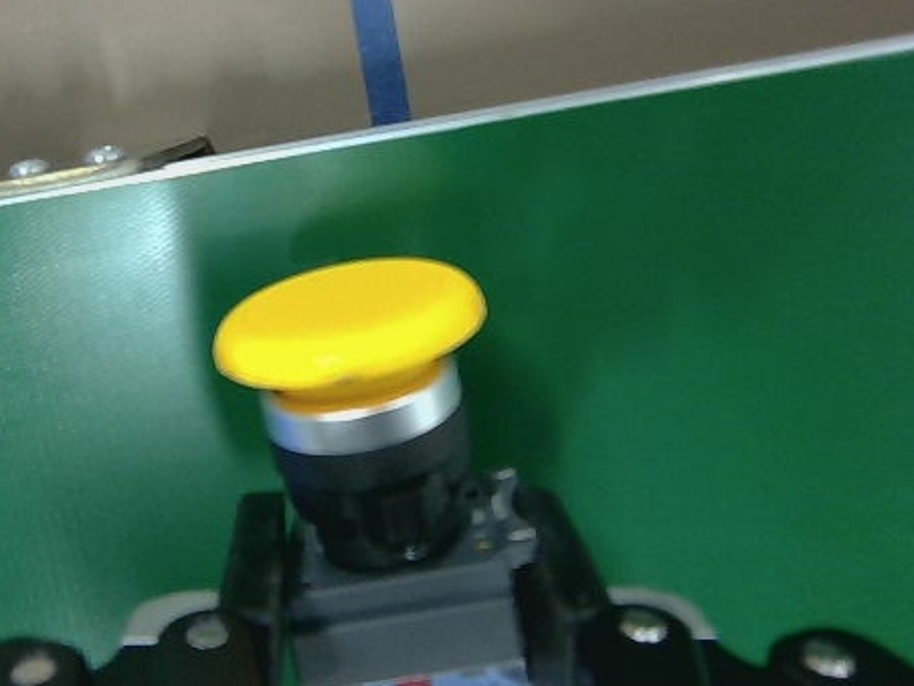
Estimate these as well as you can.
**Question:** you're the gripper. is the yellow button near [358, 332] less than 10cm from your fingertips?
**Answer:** Yes

